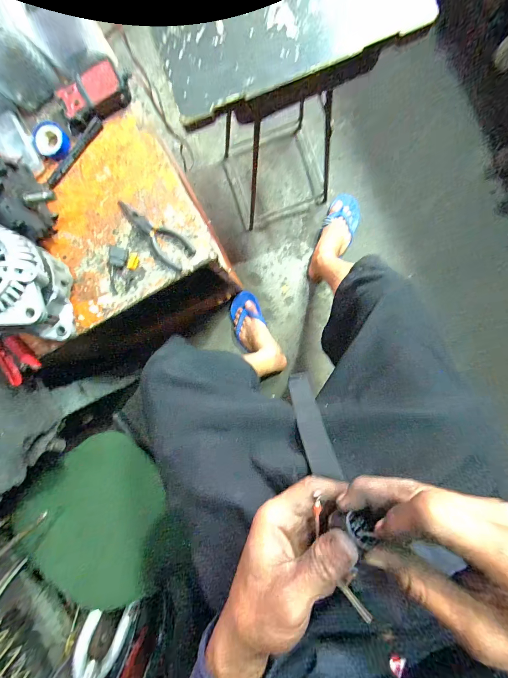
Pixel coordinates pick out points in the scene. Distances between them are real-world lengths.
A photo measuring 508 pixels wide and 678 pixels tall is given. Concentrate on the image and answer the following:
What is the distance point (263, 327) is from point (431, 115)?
33.27 inches

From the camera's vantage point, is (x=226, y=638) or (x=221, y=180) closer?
(x=226, y=638)

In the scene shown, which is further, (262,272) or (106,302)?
(262,272)

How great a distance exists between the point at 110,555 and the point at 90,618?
129 mm

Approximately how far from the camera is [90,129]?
1.503 ft

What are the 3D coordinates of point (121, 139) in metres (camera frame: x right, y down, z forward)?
(-0.219, -0.328, 0.458)

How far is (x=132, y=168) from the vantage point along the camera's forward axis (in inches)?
18.16

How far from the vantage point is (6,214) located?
0.392 metres

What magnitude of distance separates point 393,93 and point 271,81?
0.712 metres

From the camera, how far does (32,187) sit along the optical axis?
430 millimetres

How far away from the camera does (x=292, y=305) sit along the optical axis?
0.950 meters

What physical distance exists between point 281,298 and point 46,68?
2.365 ft

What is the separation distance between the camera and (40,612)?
0.939m

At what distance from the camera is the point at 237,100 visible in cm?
41.4

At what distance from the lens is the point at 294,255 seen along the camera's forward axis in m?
0.937

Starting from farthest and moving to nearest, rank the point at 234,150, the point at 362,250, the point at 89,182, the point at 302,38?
the point at 362,250 > the point at 234,150 > the point at 89,182 > the point at 302,38

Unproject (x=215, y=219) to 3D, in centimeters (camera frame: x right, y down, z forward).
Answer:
(-13.2, -40.9, 95.3)

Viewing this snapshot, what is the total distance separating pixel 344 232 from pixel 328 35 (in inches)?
20.37

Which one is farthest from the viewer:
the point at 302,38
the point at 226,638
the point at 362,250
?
the point at 362,250

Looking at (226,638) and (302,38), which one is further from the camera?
(302,38)

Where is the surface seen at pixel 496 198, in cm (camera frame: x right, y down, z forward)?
(82.2, -47.4, 94.0)

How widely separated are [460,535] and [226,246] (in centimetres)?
93.7

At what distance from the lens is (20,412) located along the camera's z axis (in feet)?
1.637
